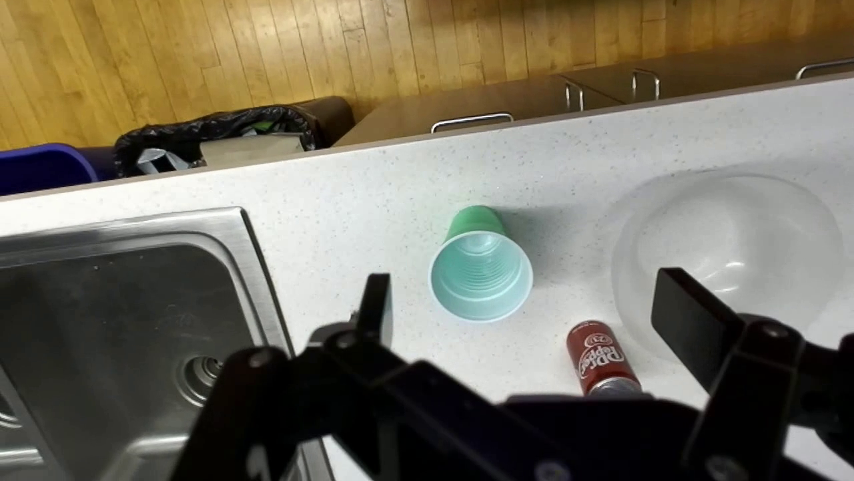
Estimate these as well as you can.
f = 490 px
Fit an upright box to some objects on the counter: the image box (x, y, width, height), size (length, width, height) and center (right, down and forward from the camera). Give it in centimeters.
1. green plastic cup: [428, 206, 105, 117], [9.6, 8.9, 11.6], [4.8, 1.4, 48.5] cm

